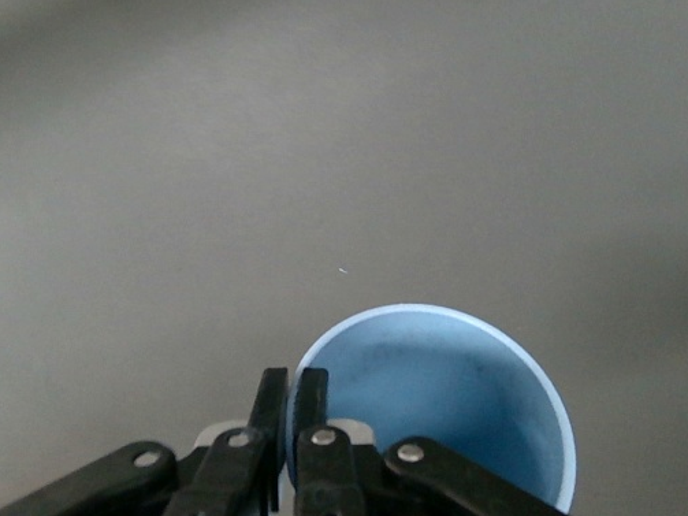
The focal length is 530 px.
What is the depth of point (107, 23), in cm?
56.2
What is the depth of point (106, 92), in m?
0.581
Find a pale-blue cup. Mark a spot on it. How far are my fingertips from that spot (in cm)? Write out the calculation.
Where the fingertips would meet: pixel (296, 422), depth ~ 16.4 cm
Pale-blue cup: pixel (437, 394), depth ~ 18.1 cm
Ahead = object depth - fingertip depth = 18.1 - 16.4 = 1.7 cm
Right of the fingertips ~ 4.7 cm
Down from the fingertips ~ -0.3 cm
Straight-line distance = sqrt(ahead**2 + right**2 + down**2) = sqrt(1.7**2 + 4.7**2 + (-0.3)**2) = 5.0 cm
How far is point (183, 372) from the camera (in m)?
0.629
